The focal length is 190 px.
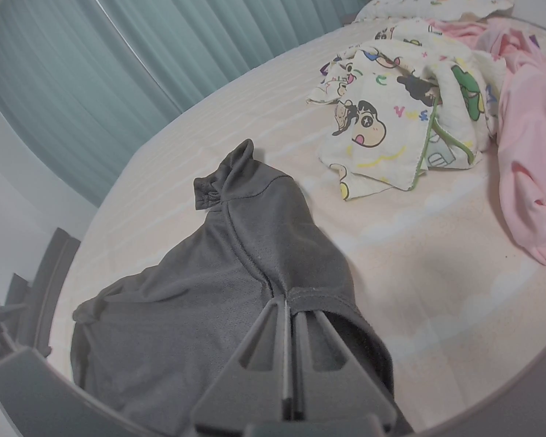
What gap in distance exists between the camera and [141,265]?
25.8 cm

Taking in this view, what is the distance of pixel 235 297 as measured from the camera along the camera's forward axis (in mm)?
149

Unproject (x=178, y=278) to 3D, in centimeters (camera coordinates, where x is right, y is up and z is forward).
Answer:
(-10.0, -6.4, 18.7)

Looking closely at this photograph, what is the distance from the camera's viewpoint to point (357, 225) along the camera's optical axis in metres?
0.137

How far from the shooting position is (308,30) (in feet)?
2.953

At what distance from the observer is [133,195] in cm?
48.9

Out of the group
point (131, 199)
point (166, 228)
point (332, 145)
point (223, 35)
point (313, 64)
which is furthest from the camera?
point (223, 35)

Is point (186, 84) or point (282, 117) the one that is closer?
point (282, 117)

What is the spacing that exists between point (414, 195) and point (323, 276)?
0.312 feet

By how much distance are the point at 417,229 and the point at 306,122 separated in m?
0.209

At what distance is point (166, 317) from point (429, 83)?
1.095 ft

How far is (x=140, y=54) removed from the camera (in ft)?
2.803

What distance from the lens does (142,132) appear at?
1.317 metres

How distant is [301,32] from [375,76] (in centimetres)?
134.7

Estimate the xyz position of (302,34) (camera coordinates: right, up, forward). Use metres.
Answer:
(0.178, 1.229, 0.923)

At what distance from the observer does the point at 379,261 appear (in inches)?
4.56

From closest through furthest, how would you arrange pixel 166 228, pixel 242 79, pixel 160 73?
1. pixel 166 228
2. pixel 242 79
3. pixel 160 73

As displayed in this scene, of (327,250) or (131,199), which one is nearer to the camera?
(327,250)

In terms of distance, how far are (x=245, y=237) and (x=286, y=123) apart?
209 millimetres

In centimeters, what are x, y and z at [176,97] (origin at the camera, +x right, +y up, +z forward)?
(-73.0, 87.2, 115.8)

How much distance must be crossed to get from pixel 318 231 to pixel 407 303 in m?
0.079

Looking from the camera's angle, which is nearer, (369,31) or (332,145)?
(332,145)

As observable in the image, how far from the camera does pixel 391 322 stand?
9.4cm
